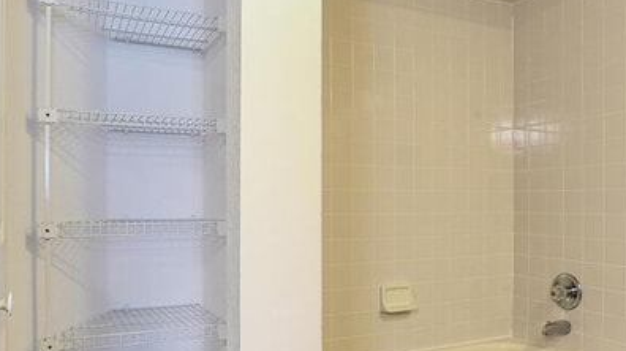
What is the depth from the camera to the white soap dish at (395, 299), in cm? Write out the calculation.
Edge pixels: (379, 299), (415, 299)
True size across the line of sight ≈ 16.6 cm
Size in the image = 415 - 379 = 36 px
Focal length ≈ 560 px
Distance from the camera = focal length * true size / size in the image = 560 * 16.6 / 36 = 258.2 cm
